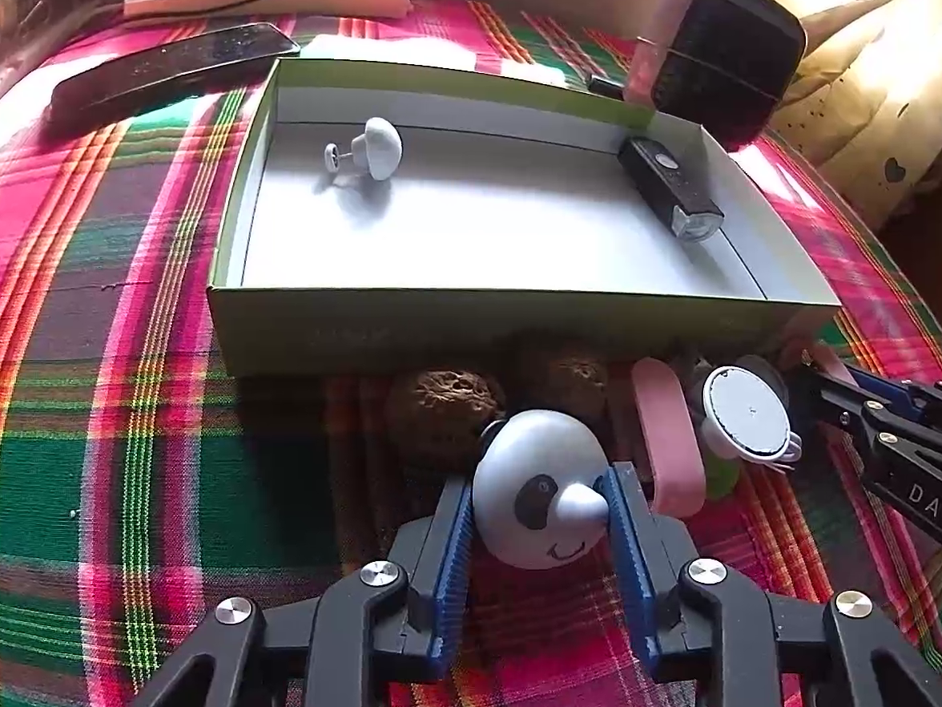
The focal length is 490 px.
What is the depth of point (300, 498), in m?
0.112
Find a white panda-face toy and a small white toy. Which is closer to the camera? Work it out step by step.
White panda-face toy: pixel (540, 502), depth ≈ 11.0 cm
Small white toy: pixel (376, 147), depth ≈ 17.5 cm
Compare the depths: 11.0 < 17.5
Closer to the camera: white panda-face toy
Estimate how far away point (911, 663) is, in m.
0.046
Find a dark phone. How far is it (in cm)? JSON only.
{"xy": [171, 66], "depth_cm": 18.7}
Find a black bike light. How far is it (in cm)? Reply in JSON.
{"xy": [672, 199], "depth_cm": 22.8}
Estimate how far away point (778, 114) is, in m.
0.702
